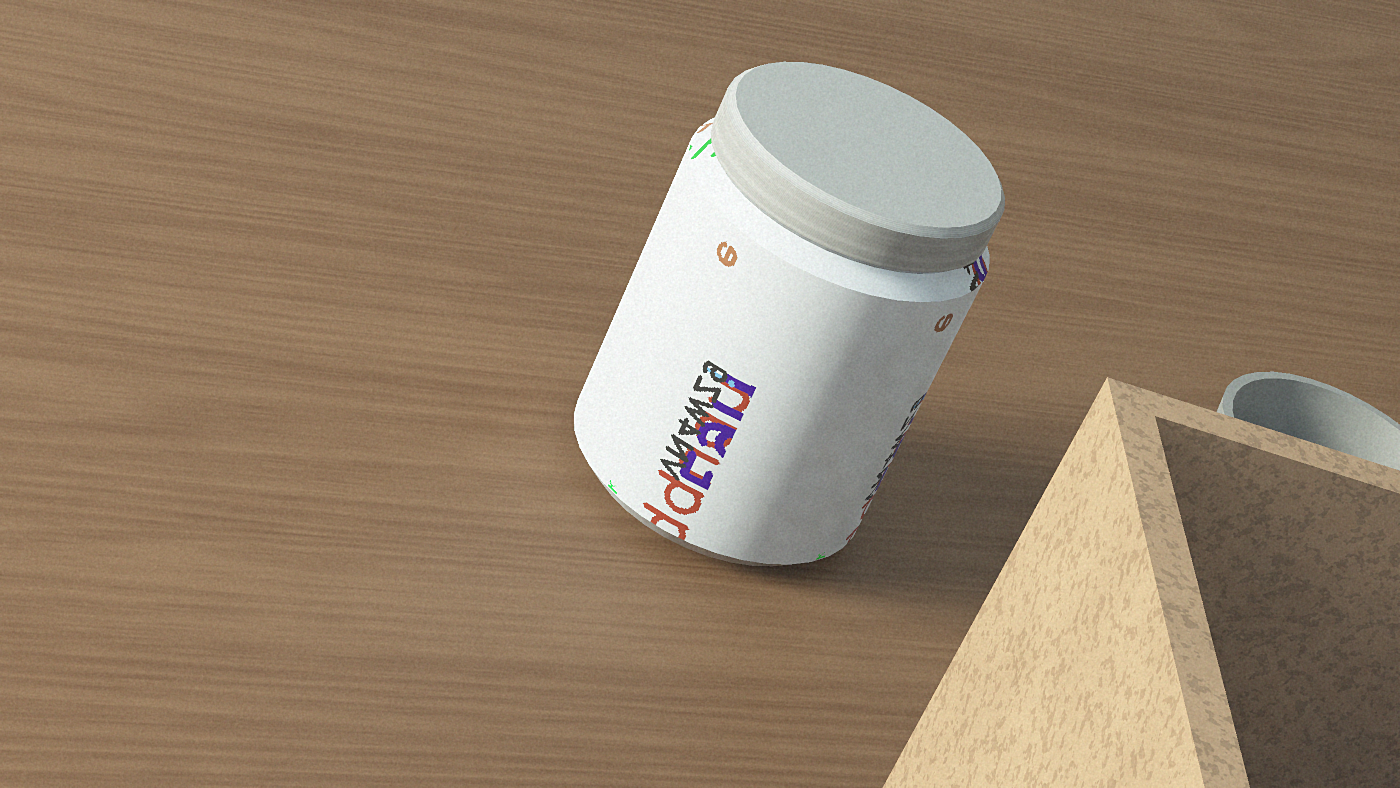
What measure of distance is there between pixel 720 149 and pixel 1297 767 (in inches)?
11.18

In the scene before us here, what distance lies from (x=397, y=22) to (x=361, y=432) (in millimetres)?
239

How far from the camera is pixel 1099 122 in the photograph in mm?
1165

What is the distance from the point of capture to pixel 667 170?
100.5 cm

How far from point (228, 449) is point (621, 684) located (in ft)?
0.395

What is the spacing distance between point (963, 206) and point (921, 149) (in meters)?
0.026

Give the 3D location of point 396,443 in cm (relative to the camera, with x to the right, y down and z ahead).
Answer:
(-8.2, 1.3, 82.3)

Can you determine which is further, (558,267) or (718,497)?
(558,267)

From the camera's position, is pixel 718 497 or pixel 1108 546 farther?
pixel 718 497

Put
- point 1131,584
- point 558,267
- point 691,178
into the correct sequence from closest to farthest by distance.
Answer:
point 1131,584
point 691,178
point 558,267

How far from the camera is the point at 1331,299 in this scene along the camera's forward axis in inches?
43.87

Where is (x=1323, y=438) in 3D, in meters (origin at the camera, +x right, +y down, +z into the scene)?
(0.177, 0.013, 0.862)

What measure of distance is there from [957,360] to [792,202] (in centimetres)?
21.0

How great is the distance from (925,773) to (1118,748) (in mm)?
88

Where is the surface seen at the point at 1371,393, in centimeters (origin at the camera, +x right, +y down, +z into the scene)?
(23.6, 0.0, 106.5)

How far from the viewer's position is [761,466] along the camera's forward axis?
810 mm

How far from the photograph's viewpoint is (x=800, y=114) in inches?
31.64

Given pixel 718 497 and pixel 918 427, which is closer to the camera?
pixel 718 497

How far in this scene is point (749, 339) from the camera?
792 millimetres

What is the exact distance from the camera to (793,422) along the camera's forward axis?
0.803m

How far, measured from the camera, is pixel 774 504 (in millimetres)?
818

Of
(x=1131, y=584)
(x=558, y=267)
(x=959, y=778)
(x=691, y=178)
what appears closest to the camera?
(x=1131, y=584)

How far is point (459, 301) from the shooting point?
892mm
